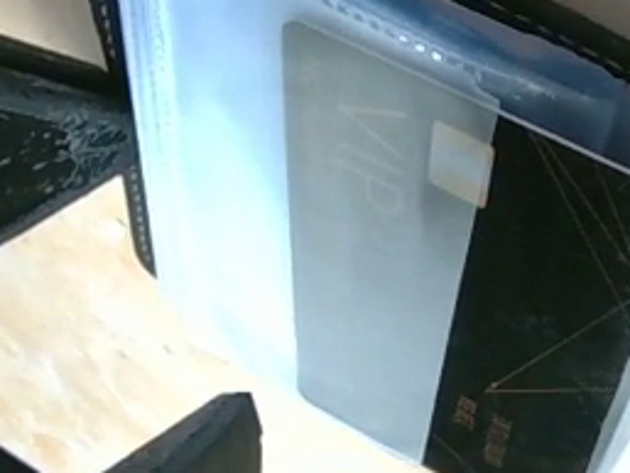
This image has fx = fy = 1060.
**Question:** Distance of the surface at (35, 33) from camera < 10 centimetres? Reply YES or NO.
**Answer:** NO

**Question:** Judging from the image, how far is the surface at (579, 69) from the surface at (131, 464)? Tell me briefly.
**Answer:** Straight line: 6.5 centimetres.

**Question:** Let me know the depth of the surface at (131, 464). Tell me briefly.
**Answer:** Maybe 11.8 centimetres.

**Question:** Could you check if the surface at (476, 339) is closer to the camera than 31 centimetres? Reply YES or NO.
**Answer:** YES

**Question:** Would you say the surface at (579, 69) or the surface at (395, 297) is farther from the camera? Answer in a sentence.
**Answer:** My answer is the surface at (395, 297).

**Question:** From the surface at (395, 297), how far is the surface at (35, 33)? Tell me briefly.
**Answer:** Around 8.4 centimetres, point to point.

**Question:** please estimate depth for the surface at (37, 84)
Answer in a sentence.
**Answer:** I'd estimate 16.5 centimetres.

**Question:** Please tell me the depth of the surface at (501, 410) as seen from the camera. Answer in a sentence.
**Answer:** Its depth is about 15.9 centimetres.

